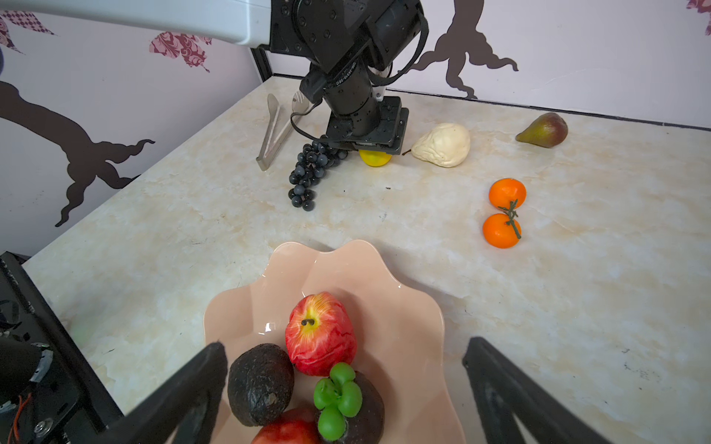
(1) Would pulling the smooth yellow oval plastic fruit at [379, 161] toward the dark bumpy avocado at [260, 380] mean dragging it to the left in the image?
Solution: Yes.
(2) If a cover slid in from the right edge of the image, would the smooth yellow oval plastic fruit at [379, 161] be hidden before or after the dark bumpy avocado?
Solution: Before.
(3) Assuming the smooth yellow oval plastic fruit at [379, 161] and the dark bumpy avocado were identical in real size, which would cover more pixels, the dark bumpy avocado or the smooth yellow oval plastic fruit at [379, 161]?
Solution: The dark bumpy avocado.
